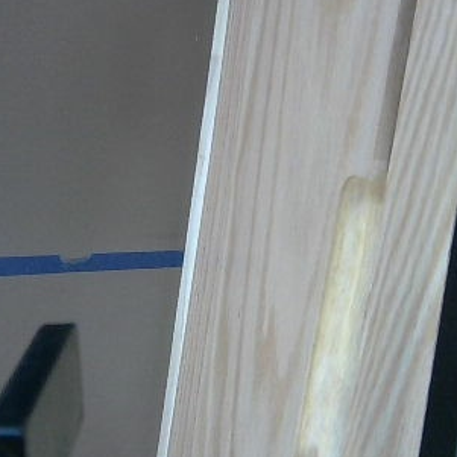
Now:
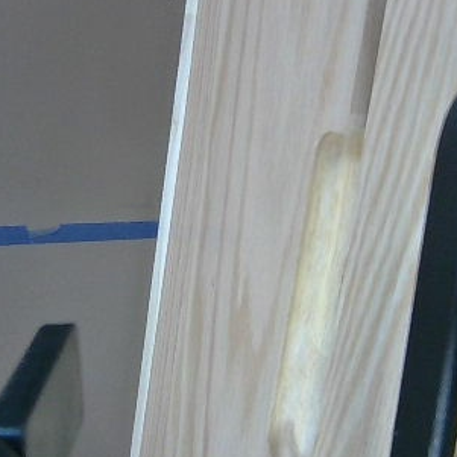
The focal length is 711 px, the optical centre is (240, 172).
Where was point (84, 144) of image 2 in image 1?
[115, 178]
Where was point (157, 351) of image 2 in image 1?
[182, 376]
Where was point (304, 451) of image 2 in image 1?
out of view
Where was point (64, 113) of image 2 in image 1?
[97, 148]
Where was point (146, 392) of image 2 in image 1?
[171, 415]
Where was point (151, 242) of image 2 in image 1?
[177, 270]
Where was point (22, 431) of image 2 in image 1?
on the gripper
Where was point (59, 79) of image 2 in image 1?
[93, 117]
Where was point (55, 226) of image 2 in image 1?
[87, 256]
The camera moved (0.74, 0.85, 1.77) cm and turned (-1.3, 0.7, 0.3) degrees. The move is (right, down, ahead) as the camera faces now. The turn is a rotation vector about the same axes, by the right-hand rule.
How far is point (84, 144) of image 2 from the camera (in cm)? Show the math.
Match in image 1: (115, 178)
Lens distortion: small
Without the rotation = (115, 178) rotated by (1.3, -0.7, -0.3) degrees = (106, 163)
Shift in x = 106 - 84 = 22 px
Pixels from centre = 106 - 240 = -134 px
Depth = (focal length * move right - pixels from centre * move ahead) / shift = (711 * 0.74 - (-134) * 1.77) / 22 = (526.14 - (-237.18)) / 22 = 763.32 / 22 = 34.7 cm
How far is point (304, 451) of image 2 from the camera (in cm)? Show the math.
Match in image 1: out of view, so can't triangulate
Depth by eye ≈ 24.3 cm
